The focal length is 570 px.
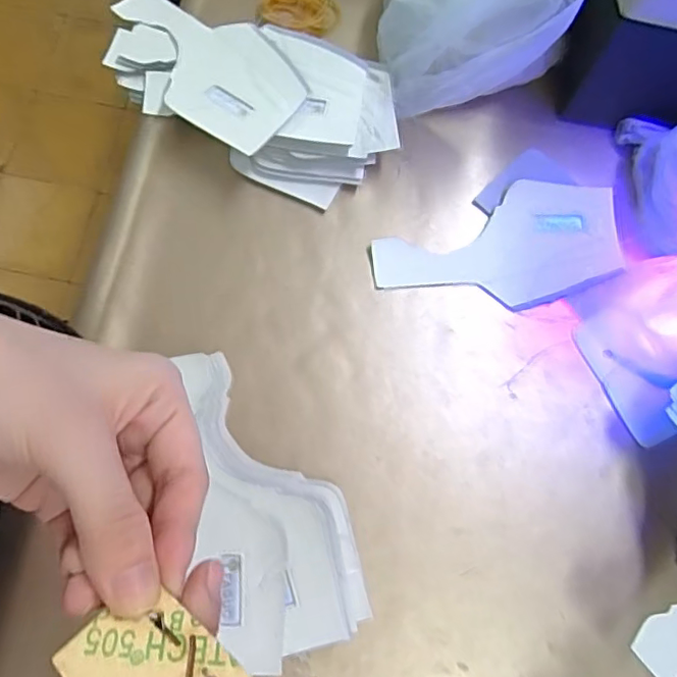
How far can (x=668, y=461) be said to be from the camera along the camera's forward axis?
13.75 inches

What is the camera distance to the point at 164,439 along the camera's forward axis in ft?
0.654

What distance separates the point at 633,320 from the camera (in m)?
0.365

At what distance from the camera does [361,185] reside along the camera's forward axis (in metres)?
0.388

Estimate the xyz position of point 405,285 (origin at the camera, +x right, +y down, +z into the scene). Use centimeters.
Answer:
(4.4, -3.4, 37.5)

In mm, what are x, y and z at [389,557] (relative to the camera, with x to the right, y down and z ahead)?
(30, 127, 333)

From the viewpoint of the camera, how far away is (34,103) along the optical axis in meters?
1.148

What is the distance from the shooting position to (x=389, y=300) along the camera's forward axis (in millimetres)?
374

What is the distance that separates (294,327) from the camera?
0.368 metres

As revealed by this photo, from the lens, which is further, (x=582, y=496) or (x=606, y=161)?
(x=606, y=161)

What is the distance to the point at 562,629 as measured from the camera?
327 millimetres

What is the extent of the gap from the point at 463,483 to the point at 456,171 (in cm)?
21.0

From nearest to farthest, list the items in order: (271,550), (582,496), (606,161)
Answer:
(271,550) → (582,496) → (606,161)

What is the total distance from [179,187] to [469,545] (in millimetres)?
297

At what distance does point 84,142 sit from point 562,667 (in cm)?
118.9

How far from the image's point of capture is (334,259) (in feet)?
1.242

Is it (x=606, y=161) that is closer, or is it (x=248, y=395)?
(x=248, y=395)

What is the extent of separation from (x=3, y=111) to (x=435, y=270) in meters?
1.134

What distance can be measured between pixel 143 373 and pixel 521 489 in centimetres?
23.9

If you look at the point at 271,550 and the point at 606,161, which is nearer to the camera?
the point at 271,550

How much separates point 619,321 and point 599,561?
0.483ft

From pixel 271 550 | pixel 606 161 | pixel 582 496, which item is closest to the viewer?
pixel 271 550

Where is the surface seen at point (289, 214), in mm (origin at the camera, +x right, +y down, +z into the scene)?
(-33, -83, 386)
